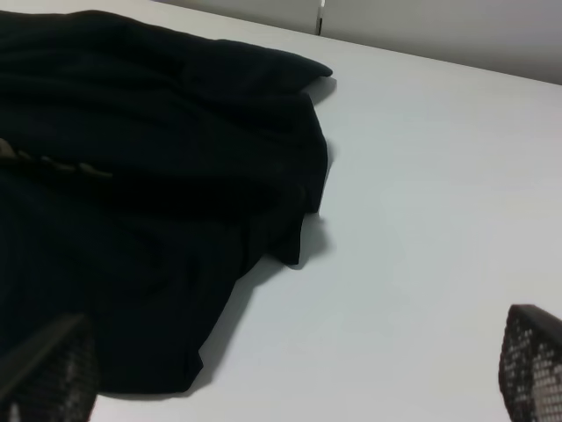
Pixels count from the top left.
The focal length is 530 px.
The camera is separated from the spot at pixel (205, 327) by 39.9 cm.
The camera is separated from the spot at pixel (258, 291) by 43.1 cm.
The camera is separated from the spot at pixel (103, 53) by 61.8 cm.
The camera is separated from the spot at pixel (299, 221) by 45.1 cm.
The camera is separated from the spot at pixel (159, 306) by 40.3 cm.
The camera is separated from the spot at pixel (255, 394) by 37.7 cm.
Seen from the camera, the spot at pixel (356, 38) lies at a depth of 70.7 cm.
